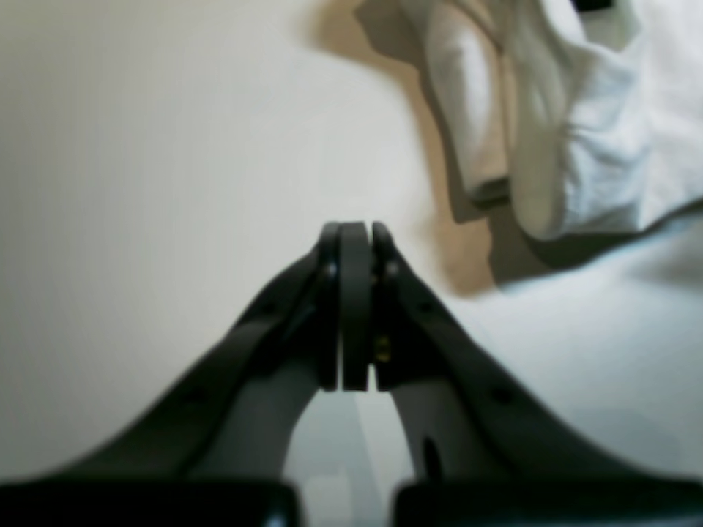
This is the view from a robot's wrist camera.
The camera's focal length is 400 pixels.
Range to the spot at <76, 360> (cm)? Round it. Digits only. 21
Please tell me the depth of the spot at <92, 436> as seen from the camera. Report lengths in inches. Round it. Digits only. 8
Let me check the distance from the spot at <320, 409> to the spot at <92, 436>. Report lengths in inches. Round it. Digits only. 5
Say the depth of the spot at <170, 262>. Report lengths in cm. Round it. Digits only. 22
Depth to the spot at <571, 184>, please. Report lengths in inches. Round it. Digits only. 6
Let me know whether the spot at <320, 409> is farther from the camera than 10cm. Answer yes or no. yes
